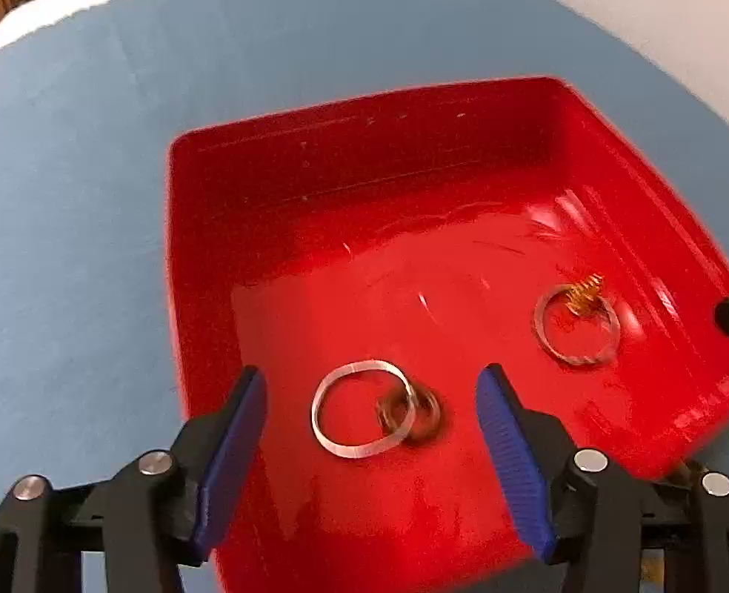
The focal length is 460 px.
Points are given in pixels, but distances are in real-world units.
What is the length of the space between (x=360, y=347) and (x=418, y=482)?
7.4cm

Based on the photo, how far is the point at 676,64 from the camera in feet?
1.536

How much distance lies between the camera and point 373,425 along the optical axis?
207 millimetres

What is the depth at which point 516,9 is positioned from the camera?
0.511 metres

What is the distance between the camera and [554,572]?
0.165 m

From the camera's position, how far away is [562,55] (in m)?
0.428

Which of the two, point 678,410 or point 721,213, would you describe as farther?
point 721,213

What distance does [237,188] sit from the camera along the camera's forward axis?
0.256 meters

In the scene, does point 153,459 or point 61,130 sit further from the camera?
point 61,130

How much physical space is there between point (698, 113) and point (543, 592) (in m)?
0.508

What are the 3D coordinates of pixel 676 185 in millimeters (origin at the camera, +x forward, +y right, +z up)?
(309, 263, 87)

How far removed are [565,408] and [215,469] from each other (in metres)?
0.185

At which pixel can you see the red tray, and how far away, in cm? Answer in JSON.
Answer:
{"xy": [298, 137], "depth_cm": 24.4}

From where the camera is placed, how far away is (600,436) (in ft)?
0.657

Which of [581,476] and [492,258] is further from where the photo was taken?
[492,258]

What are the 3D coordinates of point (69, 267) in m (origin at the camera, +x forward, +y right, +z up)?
(0.251, -0.193, 0.014)

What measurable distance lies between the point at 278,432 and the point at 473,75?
354mm

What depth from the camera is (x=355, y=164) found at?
27.2 cm
